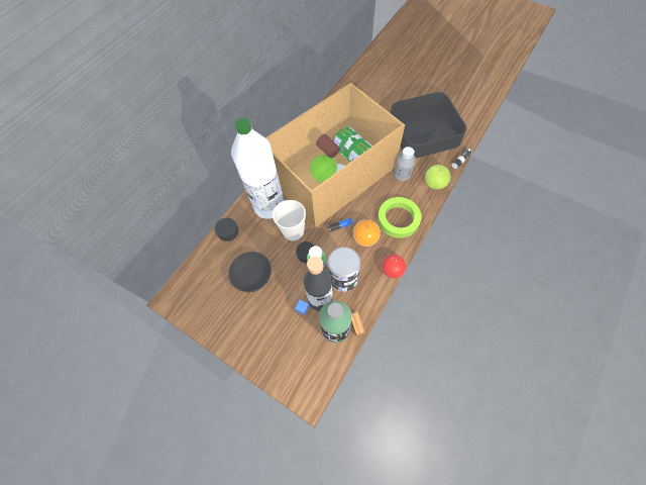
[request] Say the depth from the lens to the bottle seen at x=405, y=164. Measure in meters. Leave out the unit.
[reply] 0.953
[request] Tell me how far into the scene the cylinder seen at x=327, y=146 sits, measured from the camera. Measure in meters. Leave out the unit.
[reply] 0.909
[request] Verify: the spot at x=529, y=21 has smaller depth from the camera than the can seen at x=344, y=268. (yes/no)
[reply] No.
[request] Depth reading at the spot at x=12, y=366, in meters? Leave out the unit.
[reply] 1.433
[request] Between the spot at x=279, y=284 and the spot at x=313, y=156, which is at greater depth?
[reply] spot at x=313, y=156
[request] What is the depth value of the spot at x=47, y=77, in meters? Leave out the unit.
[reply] 0.682
